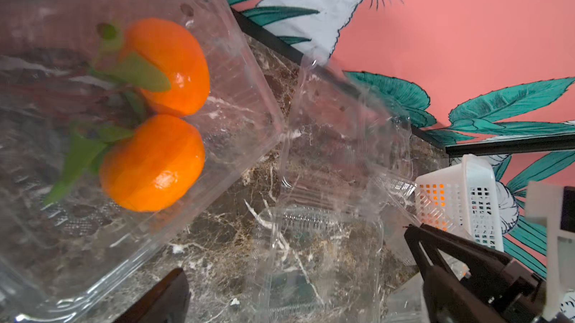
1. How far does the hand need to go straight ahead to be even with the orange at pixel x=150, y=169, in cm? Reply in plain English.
Ignoring sideways offset, the orange at pixel x=150, y=169 is ahead of the fingertips along the approach axis by 5.8 cm.
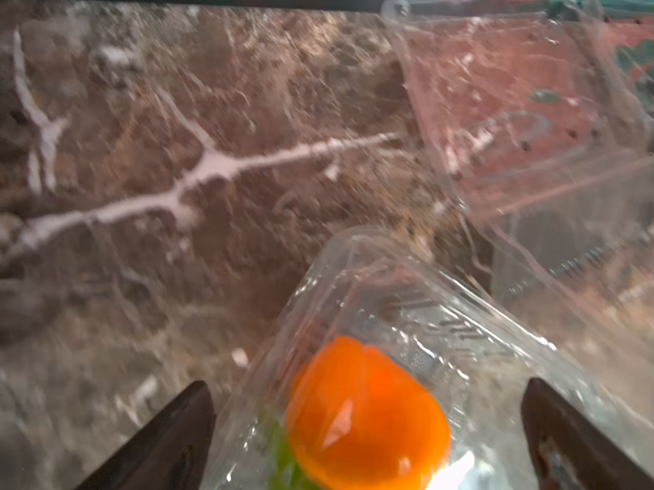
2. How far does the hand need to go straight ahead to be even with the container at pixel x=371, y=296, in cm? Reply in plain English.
Ignoring sideways offset, the container at pixel x=371, y=296 is ahead of the fingertips along the approach axis by 7.7 cm.
